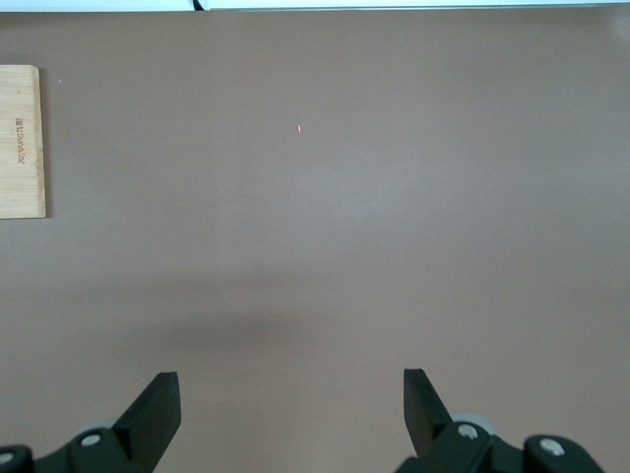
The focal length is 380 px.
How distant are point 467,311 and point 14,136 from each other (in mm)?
780

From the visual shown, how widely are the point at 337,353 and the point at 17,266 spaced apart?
54.3 cm

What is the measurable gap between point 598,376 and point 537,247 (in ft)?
0.826

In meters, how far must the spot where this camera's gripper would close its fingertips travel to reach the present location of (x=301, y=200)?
0.481

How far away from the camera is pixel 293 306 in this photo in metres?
0.634

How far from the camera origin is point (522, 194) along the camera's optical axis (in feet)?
2.101

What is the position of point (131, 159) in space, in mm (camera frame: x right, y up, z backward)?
(-303, 129, -617)

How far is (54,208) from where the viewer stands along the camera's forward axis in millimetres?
614

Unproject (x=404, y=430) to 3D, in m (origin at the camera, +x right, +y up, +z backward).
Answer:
(0.147, -0.326, -0.644)

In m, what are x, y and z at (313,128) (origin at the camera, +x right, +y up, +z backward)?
(-0.007, 0.180, -0.625)

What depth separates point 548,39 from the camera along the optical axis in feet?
2.078

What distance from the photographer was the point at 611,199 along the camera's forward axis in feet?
2.117

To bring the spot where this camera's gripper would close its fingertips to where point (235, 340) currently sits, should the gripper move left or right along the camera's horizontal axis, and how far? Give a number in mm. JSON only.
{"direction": "left", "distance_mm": 125}

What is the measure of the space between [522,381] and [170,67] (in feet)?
2.595

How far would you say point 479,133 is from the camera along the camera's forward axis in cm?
63.5

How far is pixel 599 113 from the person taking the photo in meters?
0.640

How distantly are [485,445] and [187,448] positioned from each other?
66.8 centimetres

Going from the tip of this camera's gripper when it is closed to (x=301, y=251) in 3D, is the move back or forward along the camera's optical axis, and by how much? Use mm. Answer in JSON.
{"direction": "forward", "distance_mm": 467}

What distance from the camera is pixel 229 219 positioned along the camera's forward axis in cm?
62.6

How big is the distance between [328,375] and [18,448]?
574 millimetres

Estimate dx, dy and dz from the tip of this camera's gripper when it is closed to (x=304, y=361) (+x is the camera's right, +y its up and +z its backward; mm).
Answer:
(-11, -146, -473)

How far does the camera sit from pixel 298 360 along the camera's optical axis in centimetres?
63.6

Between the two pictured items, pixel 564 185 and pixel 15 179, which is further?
pixel 564 185
